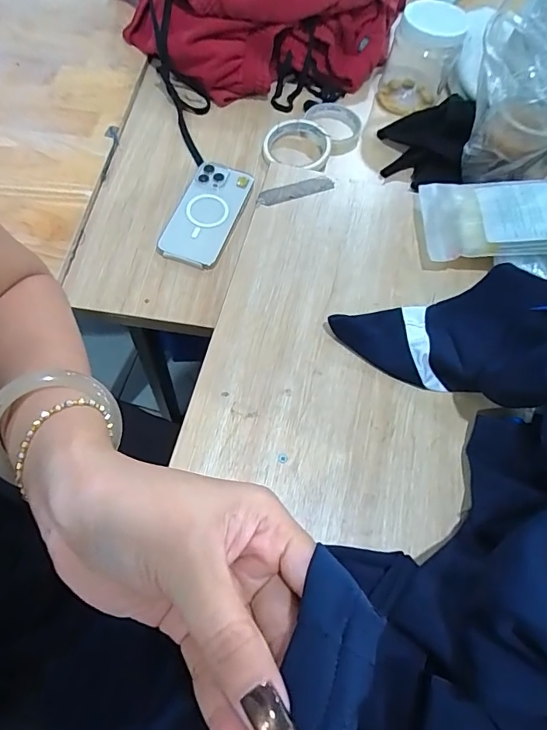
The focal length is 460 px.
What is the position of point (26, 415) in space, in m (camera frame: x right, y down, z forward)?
(-0.132, 0.026, 0.240)

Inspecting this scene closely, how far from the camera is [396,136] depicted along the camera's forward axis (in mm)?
684

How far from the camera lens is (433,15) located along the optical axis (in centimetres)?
62.4

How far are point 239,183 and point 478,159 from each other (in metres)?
0.318

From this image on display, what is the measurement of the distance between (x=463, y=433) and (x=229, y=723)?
0.365 metres

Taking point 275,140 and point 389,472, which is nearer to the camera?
point 389,472

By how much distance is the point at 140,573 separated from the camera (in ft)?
0.537

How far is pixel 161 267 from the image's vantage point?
1.829ft

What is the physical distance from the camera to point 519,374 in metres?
0.405

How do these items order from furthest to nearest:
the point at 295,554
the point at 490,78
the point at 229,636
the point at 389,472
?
the point at 490,78
the point at 389,472
the point at 295,554
the point at 229,636

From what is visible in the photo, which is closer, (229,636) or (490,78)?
(229,636)

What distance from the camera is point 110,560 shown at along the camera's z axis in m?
0.170

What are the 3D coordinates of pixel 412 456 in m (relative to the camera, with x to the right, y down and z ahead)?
(0.129, 0.085, 0.447)

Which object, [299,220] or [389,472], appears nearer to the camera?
[389,472]

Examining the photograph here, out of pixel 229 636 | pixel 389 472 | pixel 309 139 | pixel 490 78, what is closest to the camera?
pixel 229 636

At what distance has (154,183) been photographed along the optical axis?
0.612m

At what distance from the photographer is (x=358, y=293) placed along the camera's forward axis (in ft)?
1.698

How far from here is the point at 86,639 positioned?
341 millimetres

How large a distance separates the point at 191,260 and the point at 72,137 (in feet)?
0.868

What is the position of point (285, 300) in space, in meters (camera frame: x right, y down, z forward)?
(0.013, -0.073, 0.504)

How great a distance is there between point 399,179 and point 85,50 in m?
0.536

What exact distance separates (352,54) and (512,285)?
0.495 meters

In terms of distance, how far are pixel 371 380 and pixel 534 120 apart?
361mm
